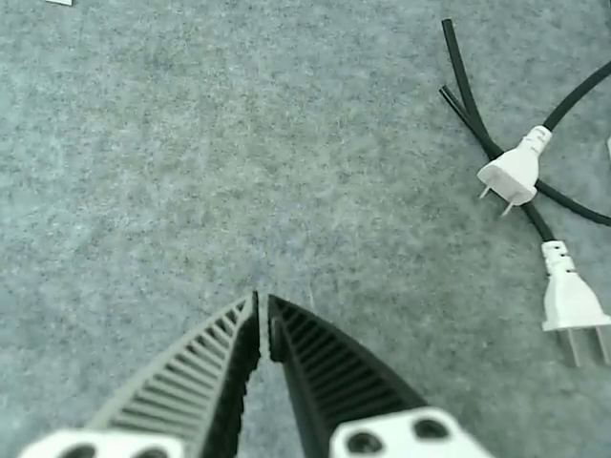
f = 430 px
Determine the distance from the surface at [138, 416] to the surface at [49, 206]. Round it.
Approximately 15cm.
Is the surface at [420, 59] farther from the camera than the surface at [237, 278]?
Yes.
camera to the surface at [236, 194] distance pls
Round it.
Approximately 20cm.
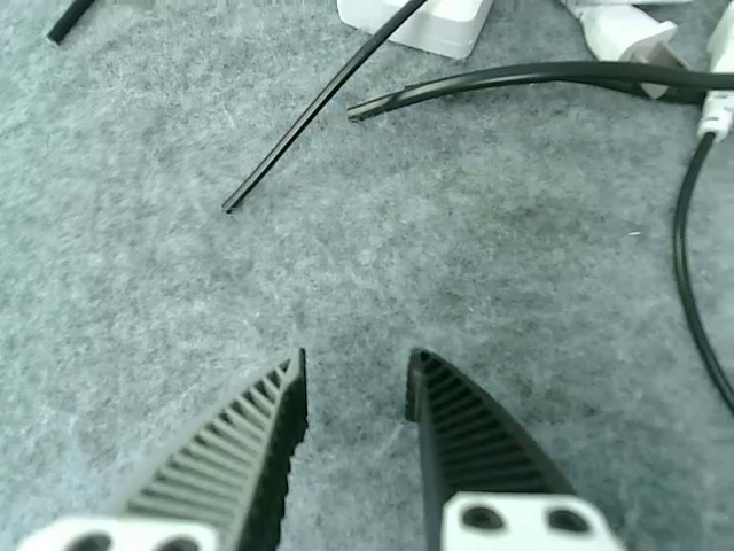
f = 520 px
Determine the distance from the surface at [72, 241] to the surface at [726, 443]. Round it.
Approximately 21cm.
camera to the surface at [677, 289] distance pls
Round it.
Approximately 15cm.
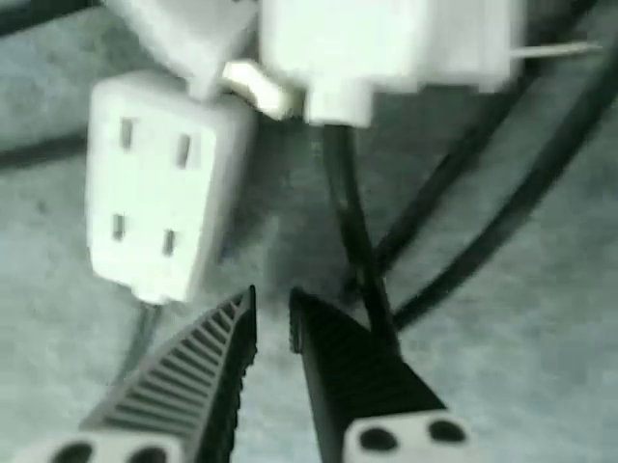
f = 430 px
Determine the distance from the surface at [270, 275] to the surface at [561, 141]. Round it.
Approximately 8cm.
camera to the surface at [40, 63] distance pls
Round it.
Approximately 11cm.
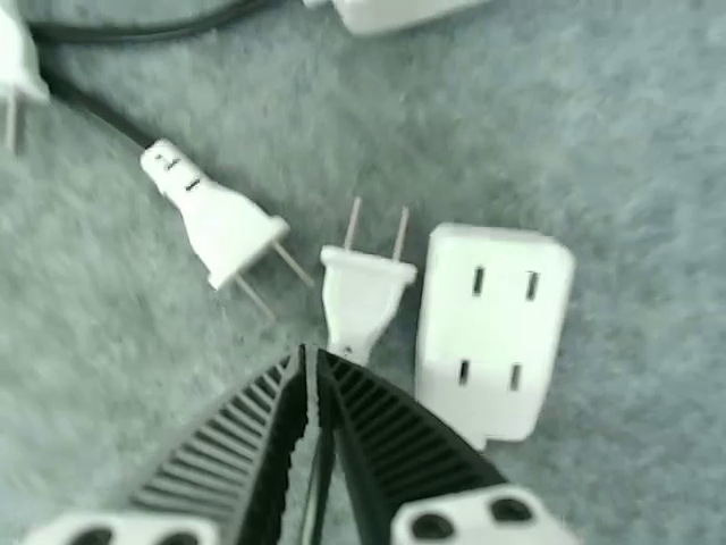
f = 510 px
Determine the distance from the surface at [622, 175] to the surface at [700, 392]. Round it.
Approximately 6cm.
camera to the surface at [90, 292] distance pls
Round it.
Approximately 14cm.
